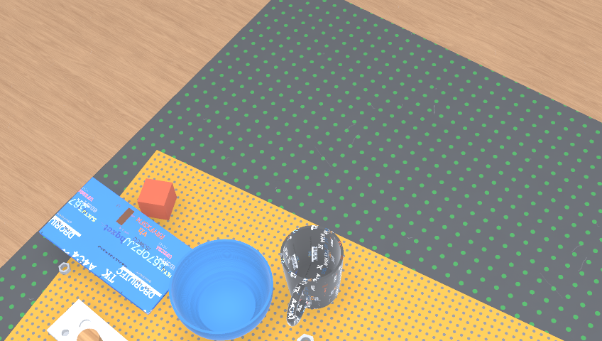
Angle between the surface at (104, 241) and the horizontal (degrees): 10 deg
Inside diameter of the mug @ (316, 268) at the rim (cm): 6.6 centimetres
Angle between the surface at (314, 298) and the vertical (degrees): 4 deg
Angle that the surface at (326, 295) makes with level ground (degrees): 86 deg
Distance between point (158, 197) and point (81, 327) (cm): 18.4 centimetres
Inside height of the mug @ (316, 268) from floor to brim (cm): 8.0 centimetres
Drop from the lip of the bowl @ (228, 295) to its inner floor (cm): 5.8 centimetres
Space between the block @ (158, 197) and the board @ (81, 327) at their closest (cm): 13.6 centimetres
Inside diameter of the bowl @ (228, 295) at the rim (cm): 11.4 centimetres
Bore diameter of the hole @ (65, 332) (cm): 0.9 centimetres
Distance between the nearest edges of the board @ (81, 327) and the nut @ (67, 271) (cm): 4.4 centimetres
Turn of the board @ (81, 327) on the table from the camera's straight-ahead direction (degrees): 47 deg
